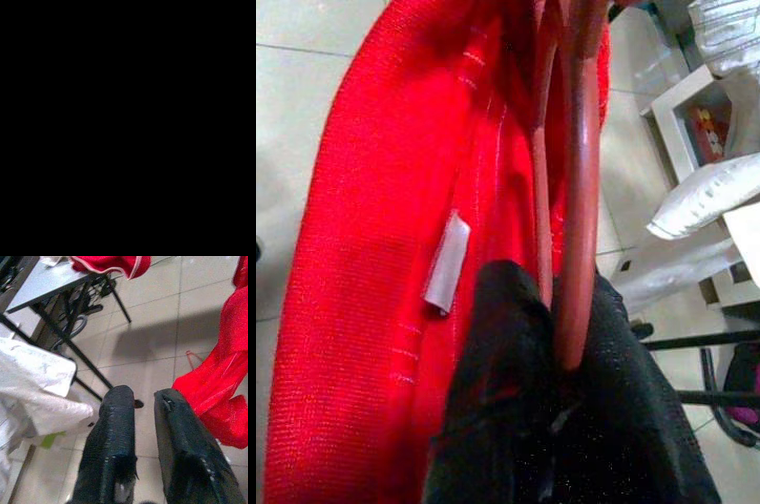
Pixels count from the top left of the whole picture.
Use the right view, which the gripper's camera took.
The surface at (359,123) closer than 0.22 m to the lens? Reply YES or NO.
Answer: YES
Looking at this photo, what's the depth of the surface at (535,343)?
Answer: 0.061 m
From where this photo was taken, how far away is the surface at (386,132)?
Answer: 0.106 m
how far away is the surface at (608,289) from the camera in this shot
Answer: 0.080 m
Now find how far the surface at (535,343) is from the surface at (363,55).
Answer: 0.083 m
How far is the surface at (353,406) from where the picture was taken?
Answer: 0.093 m
